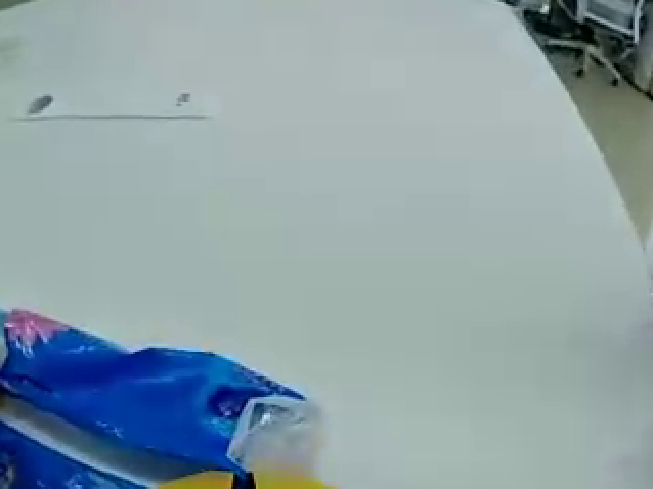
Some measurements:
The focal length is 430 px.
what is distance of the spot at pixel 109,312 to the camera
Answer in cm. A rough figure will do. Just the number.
27
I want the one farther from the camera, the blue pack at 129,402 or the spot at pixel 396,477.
spot at pixel 396,477
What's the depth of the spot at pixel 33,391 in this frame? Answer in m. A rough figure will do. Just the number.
0.12
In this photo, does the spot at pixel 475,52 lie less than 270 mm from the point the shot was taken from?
no
